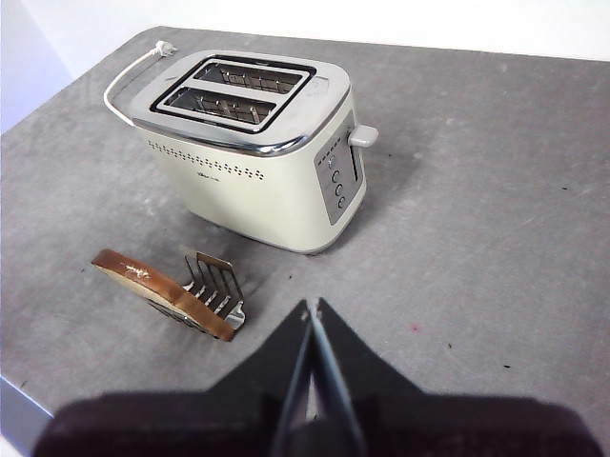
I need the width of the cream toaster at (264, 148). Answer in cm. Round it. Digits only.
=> 27
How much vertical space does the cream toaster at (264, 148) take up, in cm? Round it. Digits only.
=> 18
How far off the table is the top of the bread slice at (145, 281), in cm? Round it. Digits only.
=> 15
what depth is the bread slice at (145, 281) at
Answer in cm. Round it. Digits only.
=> 36
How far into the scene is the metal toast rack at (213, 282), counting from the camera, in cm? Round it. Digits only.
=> 52
